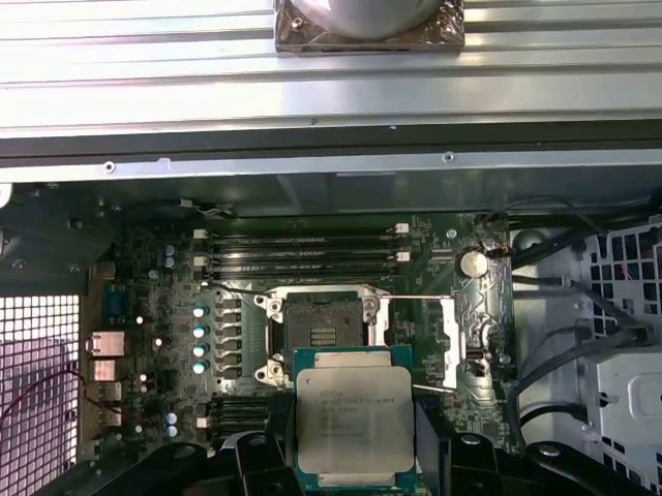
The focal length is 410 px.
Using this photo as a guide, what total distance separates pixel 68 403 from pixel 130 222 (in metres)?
0.13

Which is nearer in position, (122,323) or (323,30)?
(122,323)

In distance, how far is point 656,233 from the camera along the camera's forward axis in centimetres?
24.5

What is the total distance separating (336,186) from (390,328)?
0.409 feet

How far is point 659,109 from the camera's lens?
33.2 centimetres

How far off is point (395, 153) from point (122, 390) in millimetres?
259

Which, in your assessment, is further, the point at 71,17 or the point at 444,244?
the point at 71,17

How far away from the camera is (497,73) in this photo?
0.34 m

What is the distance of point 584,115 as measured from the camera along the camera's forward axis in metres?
0.33

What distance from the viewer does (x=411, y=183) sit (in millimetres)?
229

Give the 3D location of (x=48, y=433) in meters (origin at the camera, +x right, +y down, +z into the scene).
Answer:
(-0.167, 0.108, 0.242)

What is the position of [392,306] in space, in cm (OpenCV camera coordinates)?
(4.8, 4.0, 30.7)

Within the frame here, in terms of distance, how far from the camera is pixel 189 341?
30.7 cm

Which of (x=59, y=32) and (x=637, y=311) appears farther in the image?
(x=59, y=32)

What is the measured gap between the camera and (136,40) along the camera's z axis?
0.35 metres

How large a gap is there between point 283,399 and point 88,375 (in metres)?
0.20

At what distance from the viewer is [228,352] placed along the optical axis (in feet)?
1.01
